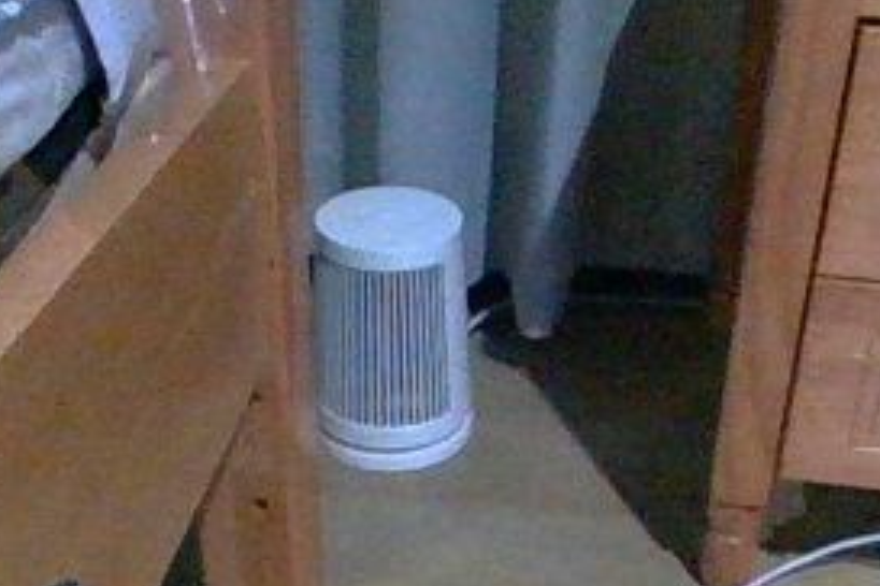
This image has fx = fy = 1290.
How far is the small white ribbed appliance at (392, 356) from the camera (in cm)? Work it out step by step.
Physical size ≈ 22.2 cm
Edge pixels: (387, 184), (396, 471)
Size in the image = √((396 - 387)² + (471 - 184)²) = 287 px
Distance = focal length · physical size / size in the image = 1290 · 22.2 / 287 = 99.8 cm
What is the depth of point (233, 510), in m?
0.749
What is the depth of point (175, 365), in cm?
51.3
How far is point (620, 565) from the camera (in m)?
0.926
